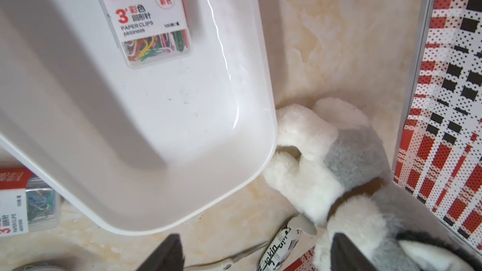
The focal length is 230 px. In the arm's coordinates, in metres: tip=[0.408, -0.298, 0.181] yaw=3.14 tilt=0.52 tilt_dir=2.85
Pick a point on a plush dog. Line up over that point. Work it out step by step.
Plush dog: at (337, 185)
Spot straight below the gripper: (171, 83)
Error right in the picture ≈ 0.129 m
Error up in the picture ≈ -0.098 m
Picture right, in the arm's axes = (cos(yaw), sin(yaw)) = (cos(3.14), sin(3.14)) = (-1.000, 0.002)
Picture up, in the arm's axes = (-sin(yaw), cos(yaw)) = (-0.002, -1.000)
Move = error right × picture right + error up × picture up = 0.129 × (-1.000, 0.002) + (-0.098) × (-0.002, -1.000) = (-0.129, 0.098) m
Target = tip + move = (0.408, -0.298) + (-0.129, 0.098) = (0.279, -0.200) m
Length of the move = √((-0.129)² + 0.098²) = 0.162 m
Lined up before moving (within 0.02 m)? 0.162 ≥ 0.02, so no
